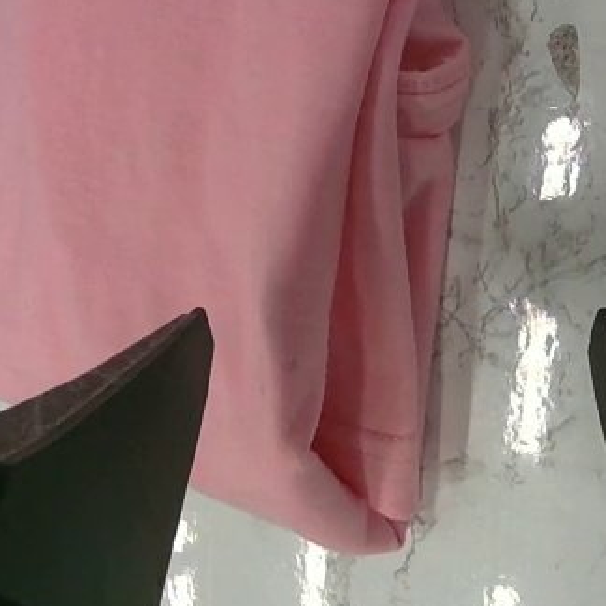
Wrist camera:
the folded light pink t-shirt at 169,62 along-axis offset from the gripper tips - 0.071 metres.
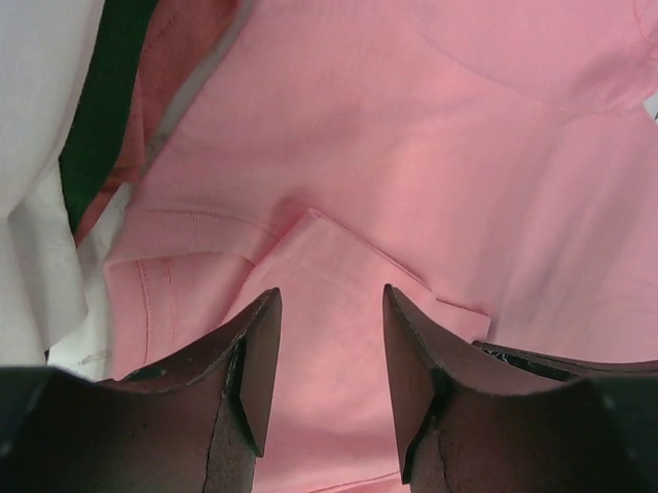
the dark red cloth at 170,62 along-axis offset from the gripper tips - 0.051 metres.
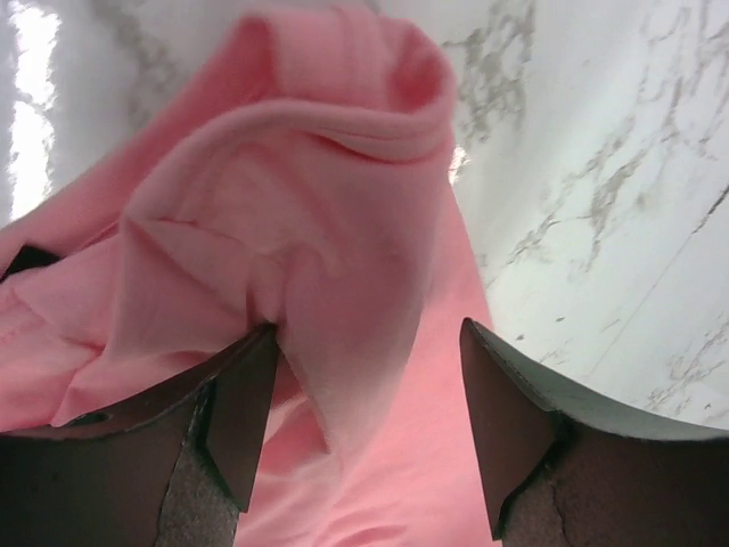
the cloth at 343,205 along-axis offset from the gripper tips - 0.014 metres.
